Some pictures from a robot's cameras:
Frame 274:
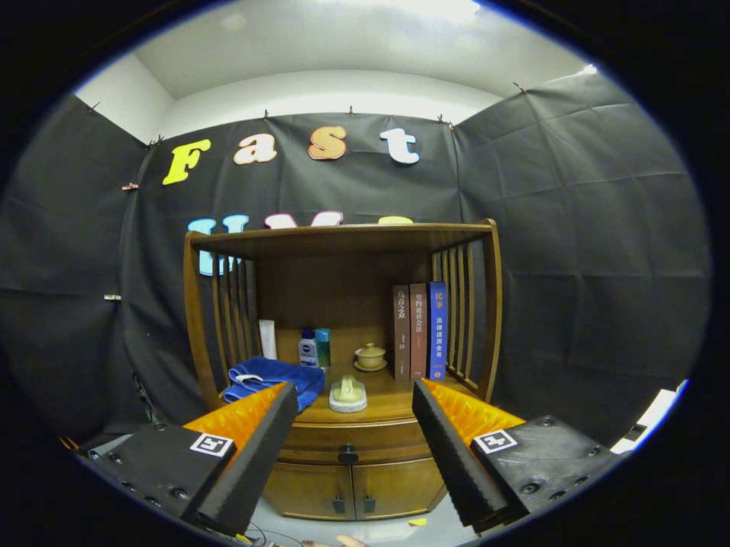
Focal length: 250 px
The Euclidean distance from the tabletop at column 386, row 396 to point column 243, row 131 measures 1.586m.
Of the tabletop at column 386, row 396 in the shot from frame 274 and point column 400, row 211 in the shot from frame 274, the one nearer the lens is the tabletop at column 386, row 396 in the shot from frame 274.
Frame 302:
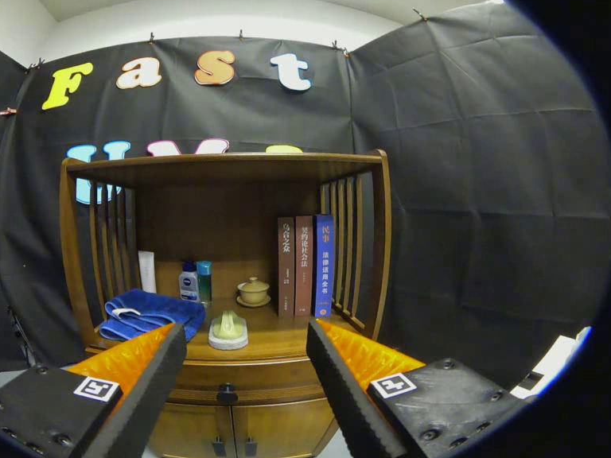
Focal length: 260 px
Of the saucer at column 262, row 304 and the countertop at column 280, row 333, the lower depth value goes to the countertop.
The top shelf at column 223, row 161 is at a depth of 0.367m.
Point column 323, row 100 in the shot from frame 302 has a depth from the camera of 1.147m.
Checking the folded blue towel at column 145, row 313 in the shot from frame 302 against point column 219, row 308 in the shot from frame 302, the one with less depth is the folded blue towel at column 145, row 313 in the shot from frame 302.
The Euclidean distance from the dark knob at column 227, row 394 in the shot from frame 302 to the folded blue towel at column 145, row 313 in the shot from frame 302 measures 0.239m.
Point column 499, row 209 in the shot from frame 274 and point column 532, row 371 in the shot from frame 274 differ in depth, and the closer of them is point column 532, row 371 in the shot from frame 274.
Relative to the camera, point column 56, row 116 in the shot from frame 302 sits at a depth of 0.688m.
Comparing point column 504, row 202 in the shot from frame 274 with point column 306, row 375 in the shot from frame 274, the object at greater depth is point column 504, row 202 in the shot from frame 274.
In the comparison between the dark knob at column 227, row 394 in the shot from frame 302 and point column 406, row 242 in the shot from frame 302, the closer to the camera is the dark knob at column 227, row 394 in the shot from frame 302.
